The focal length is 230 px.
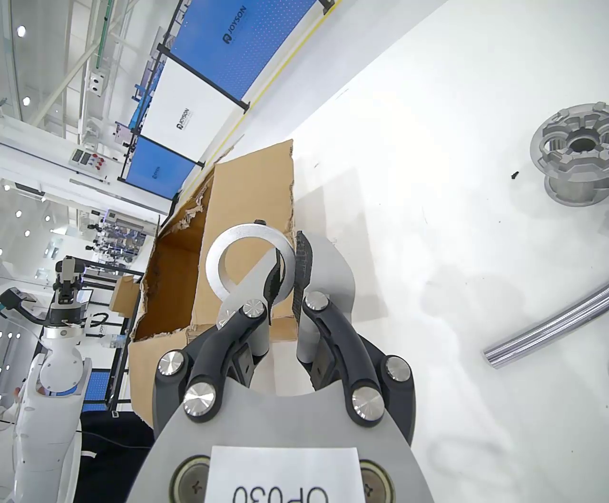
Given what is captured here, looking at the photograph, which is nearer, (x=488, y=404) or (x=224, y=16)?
(x=488, y=404)

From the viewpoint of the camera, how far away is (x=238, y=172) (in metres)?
0.301

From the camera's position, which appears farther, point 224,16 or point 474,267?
point 224,16

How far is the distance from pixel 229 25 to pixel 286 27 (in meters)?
0.588

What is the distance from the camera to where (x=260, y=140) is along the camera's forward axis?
95.62 inches

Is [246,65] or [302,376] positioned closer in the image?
[302,376]

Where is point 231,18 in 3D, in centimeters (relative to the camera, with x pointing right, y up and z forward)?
(-60.3, 225.2, 217.7)

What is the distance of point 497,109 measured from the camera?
0.701 ft

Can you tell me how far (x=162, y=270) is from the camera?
1.597 ft

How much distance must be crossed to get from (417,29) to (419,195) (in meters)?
0.293

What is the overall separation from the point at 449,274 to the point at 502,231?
0.057 m

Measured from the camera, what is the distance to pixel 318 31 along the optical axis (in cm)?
207.4

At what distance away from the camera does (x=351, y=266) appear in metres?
0.299

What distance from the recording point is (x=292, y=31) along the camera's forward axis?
2.290 m

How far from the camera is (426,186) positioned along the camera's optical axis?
9.90 inches

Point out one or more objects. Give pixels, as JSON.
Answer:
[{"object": "metal ring", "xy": [214, 272]}]

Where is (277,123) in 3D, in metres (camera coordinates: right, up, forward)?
(-0.150, 1.155, 2.216)

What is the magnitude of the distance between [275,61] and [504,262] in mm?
3299
